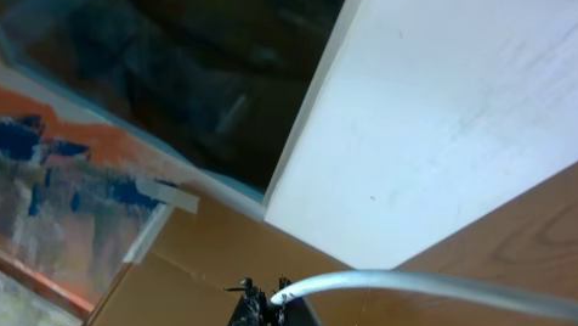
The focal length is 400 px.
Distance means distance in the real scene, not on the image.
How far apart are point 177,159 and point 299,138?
0.532 metres

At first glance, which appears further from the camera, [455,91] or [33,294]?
[33,294]

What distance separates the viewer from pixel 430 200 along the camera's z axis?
0.747 m

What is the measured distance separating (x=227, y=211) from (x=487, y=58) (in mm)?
810

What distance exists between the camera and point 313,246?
113.2cm

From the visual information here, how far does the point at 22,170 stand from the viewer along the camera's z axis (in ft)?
3.454

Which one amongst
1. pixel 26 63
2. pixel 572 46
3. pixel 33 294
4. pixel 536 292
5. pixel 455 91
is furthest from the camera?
pixel 26 63

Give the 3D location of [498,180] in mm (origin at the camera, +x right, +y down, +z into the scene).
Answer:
(326, 28, 639)

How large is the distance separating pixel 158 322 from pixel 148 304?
5.2 cm

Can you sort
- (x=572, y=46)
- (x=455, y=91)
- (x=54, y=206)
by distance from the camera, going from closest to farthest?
(x=572, y=46) → (x=455, y=91) → (x=54, y=206)

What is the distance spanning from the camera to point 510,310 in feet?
1.687

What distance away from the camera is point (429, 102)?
1.926ft

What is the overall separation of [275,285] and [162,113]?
1.903 feet

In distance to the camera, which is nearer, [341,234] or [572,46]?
[572,46]

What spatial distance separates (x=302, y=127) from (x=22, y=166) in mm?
838

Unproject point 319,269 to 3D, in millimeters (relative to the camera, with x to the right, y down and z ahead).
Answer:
(85, 299, 1105)

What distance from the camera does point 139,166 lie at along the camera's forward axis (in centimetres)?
114.5

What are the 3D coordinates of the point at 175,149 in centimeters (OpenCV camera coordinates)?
(-35.5, -4.3, 120.8)

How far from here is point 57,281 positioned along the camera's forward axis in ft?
3.052

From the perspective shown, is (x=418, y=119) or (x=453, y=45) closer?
(x=453, y=45)

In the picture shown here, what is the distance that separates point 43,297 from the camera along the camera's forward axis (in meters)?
0.902

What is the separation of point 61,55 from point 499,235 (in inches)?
47.49

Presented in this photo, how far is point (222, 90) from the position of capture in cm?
93.2
